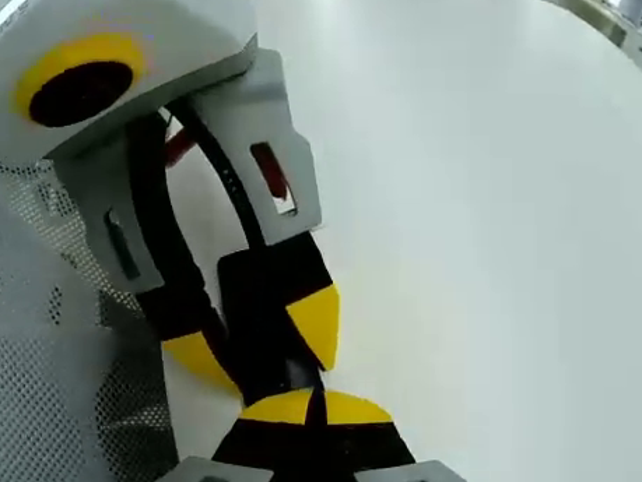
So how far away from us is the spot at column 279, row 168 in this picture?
~3.4 inches
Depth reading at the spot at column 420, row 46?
~10.5 inches
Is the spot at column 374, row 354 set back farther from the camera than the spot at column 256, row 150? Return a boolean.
true
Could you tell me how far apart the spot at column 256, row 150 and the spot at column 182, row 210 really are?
~5.2 inches
